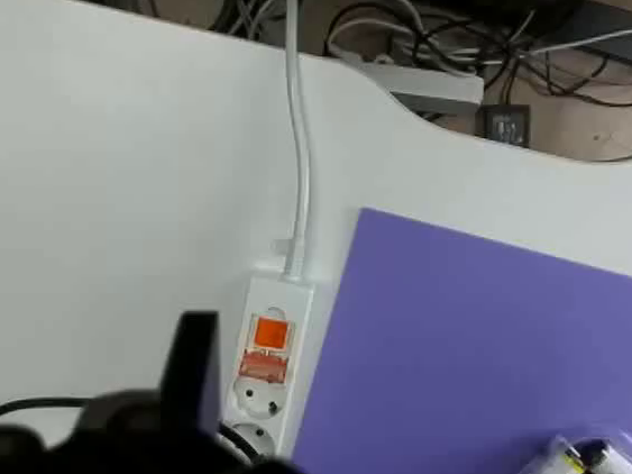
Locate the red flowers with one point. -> No red flowers in view, so I can't say.
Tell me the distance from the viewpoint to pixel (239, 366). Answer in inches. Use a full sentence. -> Pixel (239, 366) sits 23.4 in from the camera.
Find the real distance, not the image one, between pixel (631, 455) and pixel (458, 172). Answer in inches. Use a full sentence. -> The straight-line distance between pixel (631, 455) and pixel (458, 172) is 9.9 in.
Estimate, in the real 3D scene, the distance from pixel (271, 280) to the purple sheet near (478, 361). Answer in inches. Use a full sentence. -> The direct distance between pixel (271, 280) and the purple sheet near (478, 361) works out to 6.8 in.
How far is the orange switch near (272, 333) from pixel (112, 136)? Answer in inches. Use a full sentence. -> The estimated distance from pixel (112, 136) to the orange switch near (272, 333) is 7.3 in.
